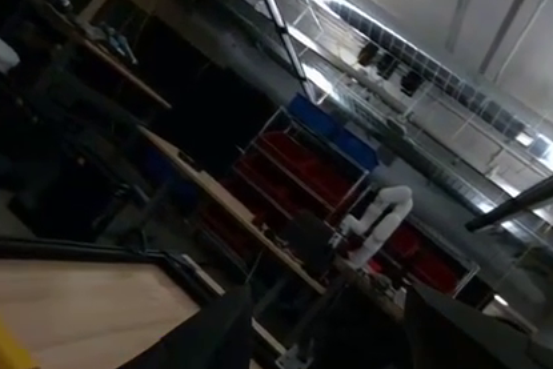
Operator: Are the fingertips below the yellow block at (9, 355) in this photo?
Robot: no
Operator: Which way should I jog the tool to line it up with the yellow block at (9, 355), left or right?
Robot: left
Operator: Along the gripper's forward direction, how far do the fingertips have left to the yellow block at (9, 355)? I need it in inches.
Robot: 7.7
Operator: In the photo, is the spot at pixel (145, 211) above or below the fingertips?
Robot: above
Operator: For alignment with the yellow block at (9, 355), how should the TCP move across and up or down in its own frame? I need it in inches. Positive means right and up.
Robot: (-9.4, -6.3)
